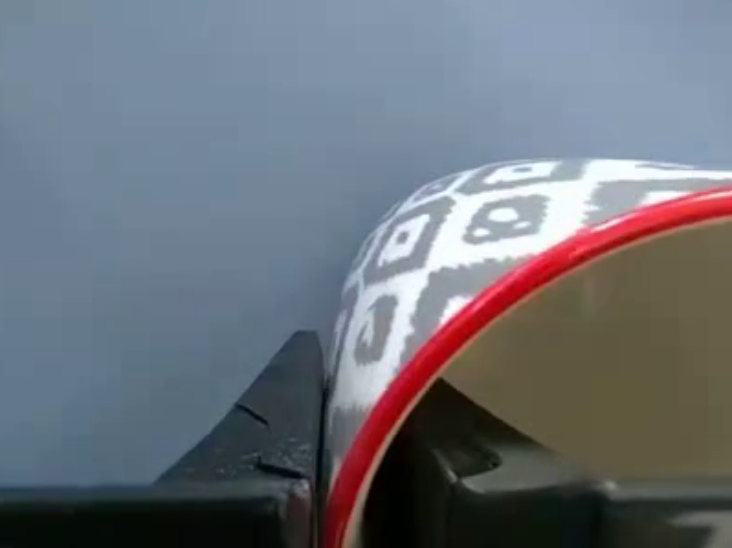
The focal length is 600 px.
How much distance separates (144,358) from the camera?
185 mm

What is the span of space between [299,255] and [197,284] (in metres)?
0.035

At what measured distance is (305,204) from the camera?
0.195 meters

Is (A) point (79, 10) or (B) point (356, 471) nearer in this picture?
(B) point (356, 471)

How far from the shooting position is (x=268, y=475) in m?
0.058

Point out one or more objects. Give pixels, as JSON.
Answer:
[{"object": "mug", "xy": [591, 303]}]

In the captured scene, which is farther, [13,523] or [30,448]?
[30,448]

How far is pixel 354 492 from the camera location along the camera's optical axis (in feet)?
0.238

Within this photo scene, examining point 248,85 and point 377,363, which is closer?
point 377,363

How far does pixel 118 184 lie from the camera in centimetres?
19.2

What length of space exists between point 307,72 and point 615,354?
137 millimetres

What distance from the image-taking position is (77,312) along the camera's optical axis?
0.185 metres

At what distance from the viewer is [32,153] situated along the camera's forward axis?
7.55 inches

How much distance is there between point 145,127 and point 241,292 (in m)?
0.066

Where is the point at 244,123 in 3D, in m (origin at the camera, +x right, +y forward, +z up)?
(-0.041, 0.198, 0.051)

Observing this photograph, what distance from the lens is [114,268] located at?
188 millimetres

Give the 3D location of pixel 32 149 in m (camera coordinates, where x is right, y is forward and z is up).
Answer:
(-0.115, 0.192, 0.043)
